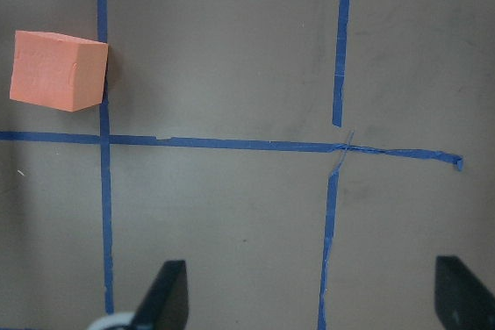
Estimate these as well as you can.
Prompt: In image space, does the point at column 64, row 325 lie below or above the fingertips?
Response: In the shot, the point at column 64, row 325 is below the fingertips.

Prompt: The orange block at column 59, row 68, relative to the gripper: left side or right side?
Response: Left for the orange block at column 59, row 68.

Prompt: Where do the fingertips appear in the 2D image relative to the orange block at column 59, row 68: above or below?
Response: In the 2D image, the fingertips are below the orange block at column 59, row 68.

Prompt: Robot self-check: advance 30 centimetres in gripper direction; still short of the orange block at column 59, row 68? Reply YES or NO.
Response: NO.

